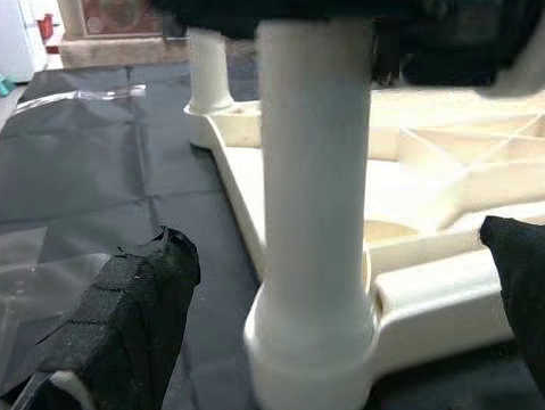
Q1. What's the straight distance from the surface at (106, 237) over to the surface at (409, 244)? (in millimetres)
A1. Best guess: 208 millimetres.

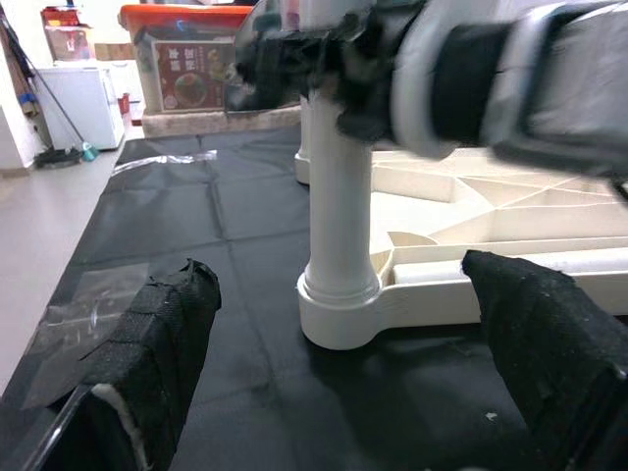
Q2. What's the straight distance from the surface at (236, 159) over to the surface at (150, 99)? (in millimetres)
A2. Best guess: 666 millimetres.

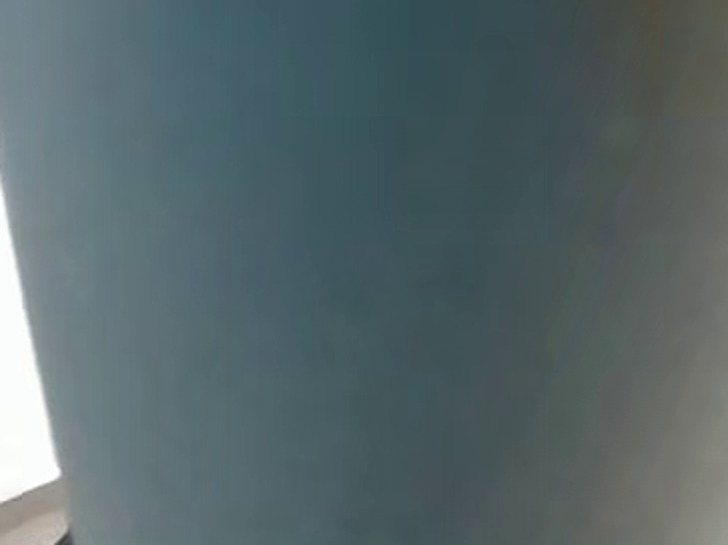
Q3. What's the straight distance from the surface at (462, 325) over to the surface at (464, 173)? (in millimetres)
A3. Best guess: 9 millimetres.

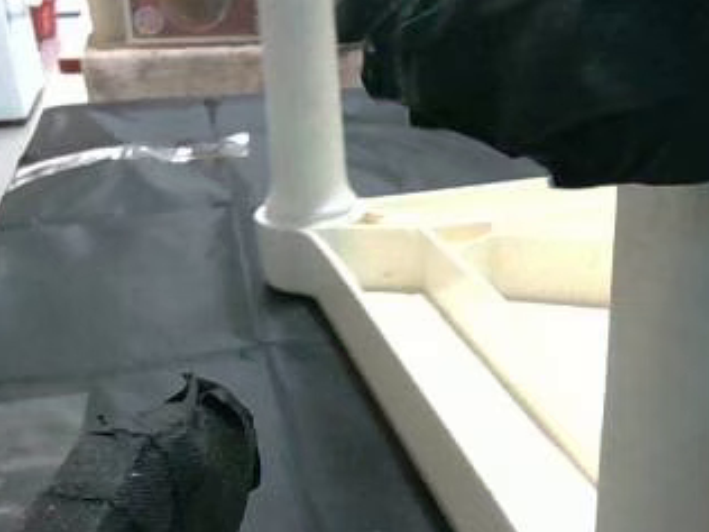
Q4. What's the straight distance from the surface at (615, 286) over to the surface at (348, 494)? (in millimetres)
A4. Best guess: 182 millimetres.

